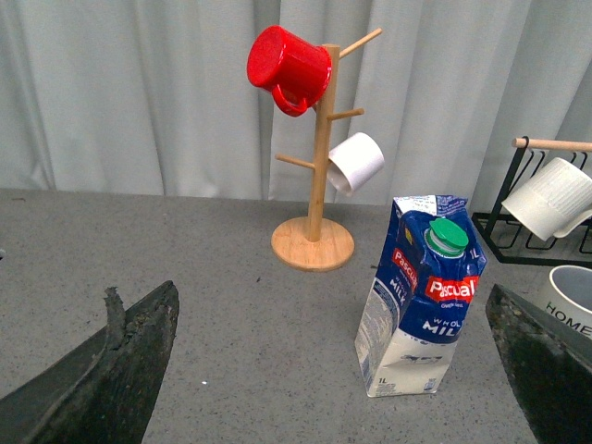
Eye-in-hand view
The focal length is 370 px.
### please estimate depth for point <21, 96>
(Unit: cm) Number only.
60.6

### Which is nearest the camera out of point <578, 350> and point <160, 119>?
point <578, 350>

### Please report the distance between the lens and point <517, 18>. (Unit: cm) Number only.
54.2

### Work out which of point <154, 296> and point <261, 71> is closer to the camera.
point <154, 296>

